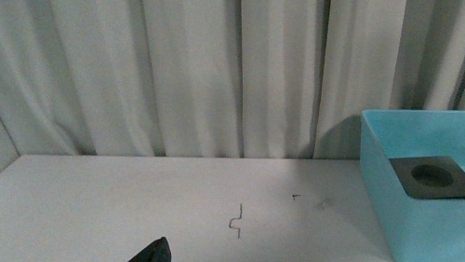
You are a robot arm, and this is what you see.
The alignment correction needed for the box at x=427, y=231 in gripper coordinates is 0.15 meters right and 0.20 meters down.
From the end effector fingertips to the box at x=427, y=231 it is 0.34 meters.
